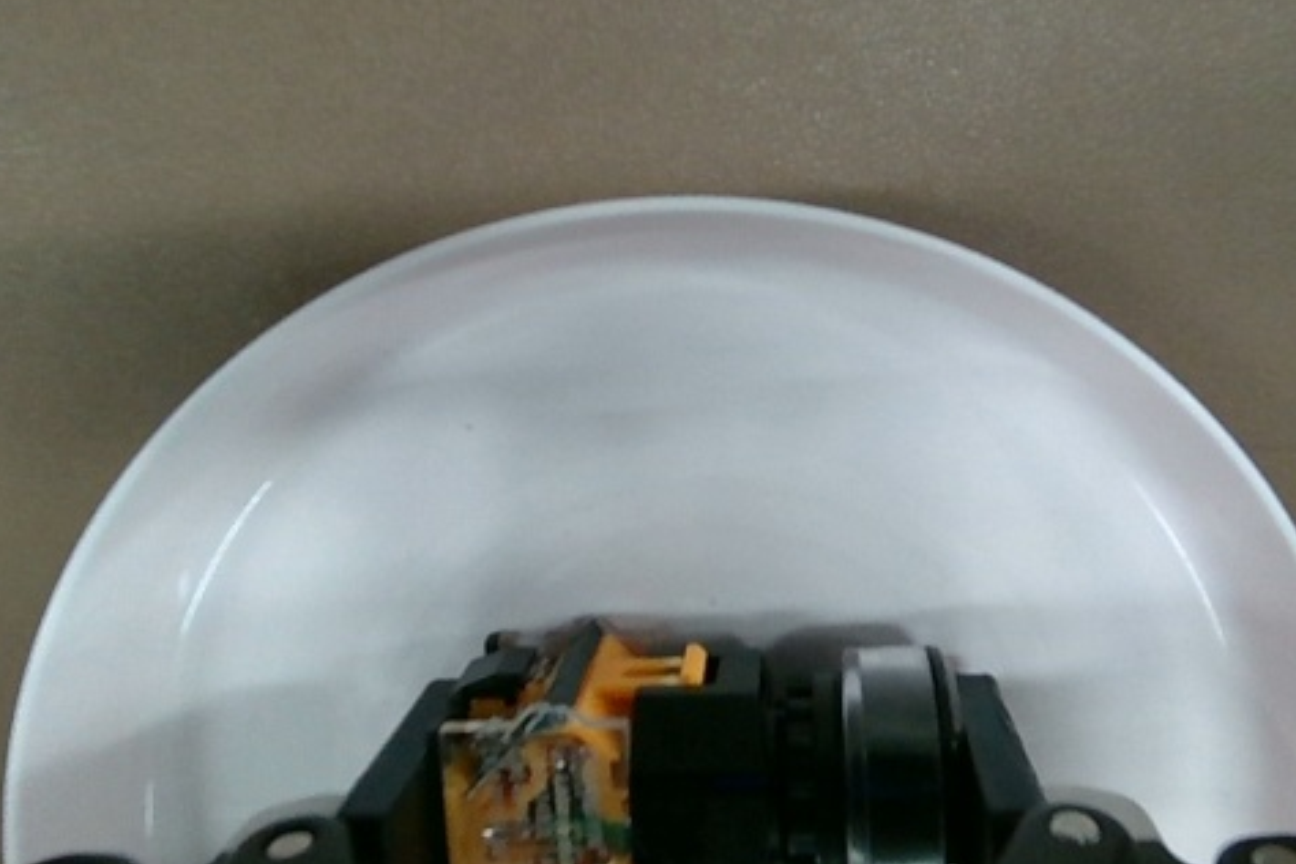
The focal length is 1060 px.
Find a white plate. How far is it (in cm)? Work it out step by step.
Location: (758, 422)
Edge pixels: (77, 547), (1291, 525)
Size in pixels = sqrt((1291 - 77)**2 + (547 - 525)**2) = 1214 px
Real size ~ 16.1 cm
Depth = focal length * real size / size in pixels = 1060 * 16.1 / 1214 = 14.1 cm
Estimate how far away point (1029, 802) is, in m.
0.12
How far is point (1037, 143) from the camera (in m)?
0.15
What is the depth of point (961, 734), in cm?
13.4
